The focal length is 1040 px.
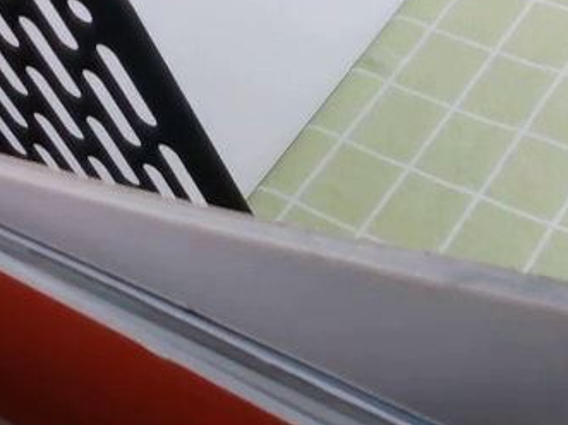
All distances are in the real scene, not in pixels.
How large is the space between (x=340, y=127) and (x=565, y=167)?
5.15 inches

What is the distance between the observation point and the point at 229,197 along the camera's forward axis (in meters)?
0.284

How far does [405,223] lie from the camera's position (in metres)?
0.561

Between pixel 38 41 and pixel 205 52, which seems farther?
pixel 205 52

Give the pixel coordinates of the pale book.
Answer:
(436, 335)

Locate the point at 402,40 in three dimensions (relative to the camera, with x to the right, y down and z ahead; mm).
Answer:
(74, -108, 660)

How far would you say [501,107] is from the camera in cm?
61.1

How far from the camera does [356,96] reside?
632 millimetres

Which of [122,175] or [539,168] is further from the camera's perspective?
[539,168]

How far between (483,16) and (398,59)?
0.212 feet

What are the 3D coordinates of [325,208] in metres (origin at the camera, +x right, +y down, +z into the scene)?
(0.023, -0.002, 0.574)

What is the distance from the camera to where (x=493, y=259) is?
1.759 ft

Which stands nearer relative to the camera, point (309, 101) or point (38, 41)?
point (38, 41)

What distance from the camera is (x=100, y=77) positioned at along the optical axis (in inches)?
10.78

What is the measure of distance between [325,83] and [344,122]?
0.031 metres

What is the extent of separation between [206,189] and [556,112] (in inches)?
14.40

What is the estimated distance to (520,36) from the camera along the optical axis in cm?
64.9

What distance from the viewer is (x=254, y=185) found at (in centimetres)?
57.8
